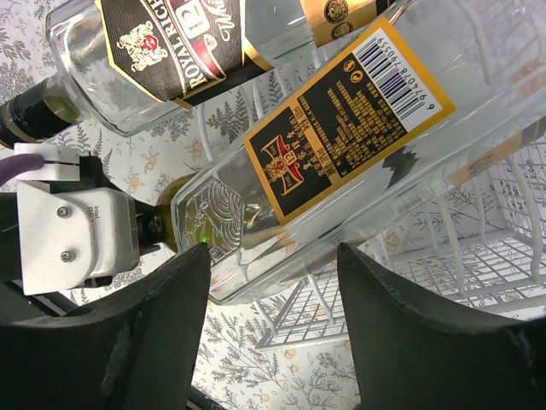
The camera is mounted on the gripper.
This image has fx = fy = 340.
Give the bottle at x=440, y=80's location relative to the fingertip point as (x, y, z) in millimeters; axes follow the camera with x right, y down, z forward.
(58, -63, -35)
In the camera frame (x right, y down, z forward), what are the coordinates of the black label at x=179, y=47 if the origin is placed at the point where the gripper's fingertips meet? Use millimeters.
(-41, -91, -2)
